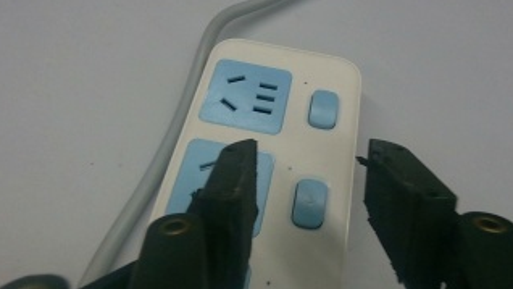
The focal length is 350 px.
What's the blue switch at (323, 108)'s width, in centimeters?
1.1 cm
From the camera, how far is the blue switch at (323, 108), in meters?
0.145 m
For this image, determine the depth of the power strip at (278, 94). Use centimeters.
14.9 cm
